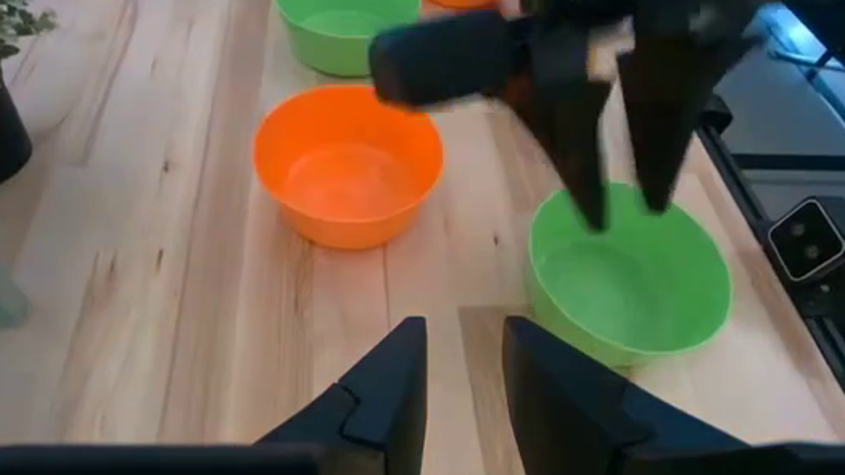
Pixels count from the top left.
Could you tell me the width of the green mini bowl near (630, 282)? roughly 12.0 centimetres
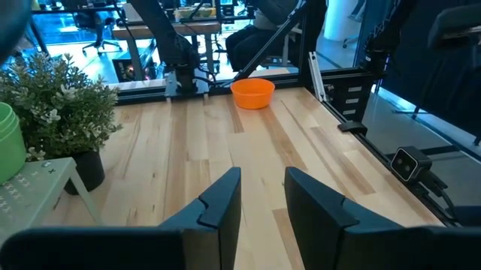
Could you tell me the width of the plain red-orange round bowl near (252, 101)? roughly 10.3 centimetres
